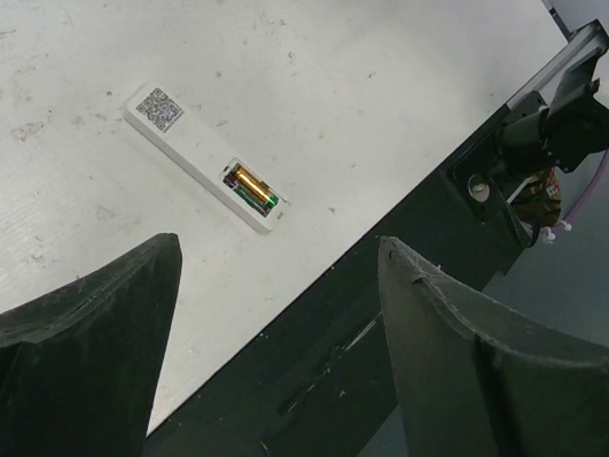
**Question:** Please report the left/right offset of the QR code label from the gripper.
a. 4.1 in to the right
b. 4.1 in to the left
**Answer:** b

**Question:** Along the gripper's pointing direction, would the QR code label lie beyond a 6.3 in advance?
a. No
b. Yes
**Answer:** b

